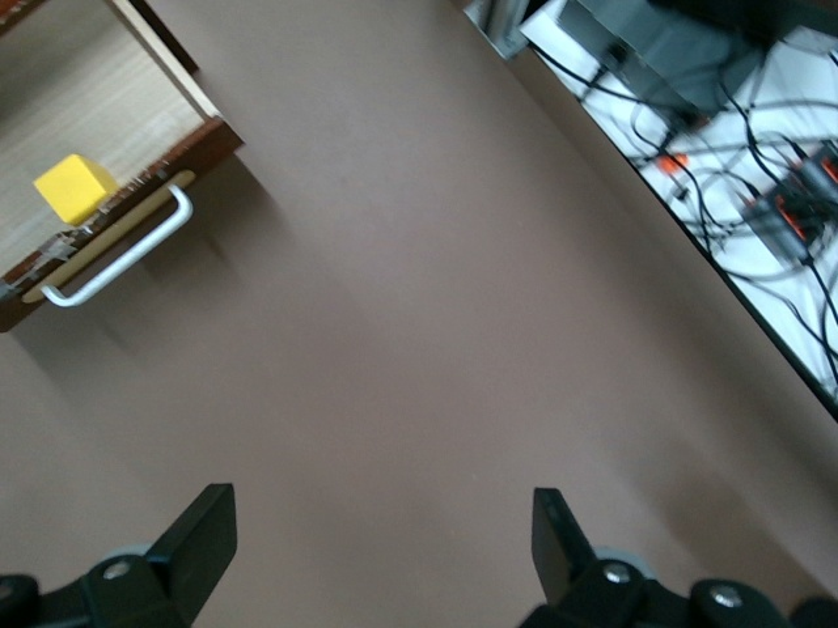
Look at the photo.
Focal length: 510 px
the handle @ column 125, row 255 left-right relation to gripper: Left.
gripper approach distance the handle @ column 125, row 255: 34.1 centimeters.
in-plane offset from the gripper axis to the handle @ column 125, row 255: Left: 27.6 centimeters / up: 8.0 centimeters.
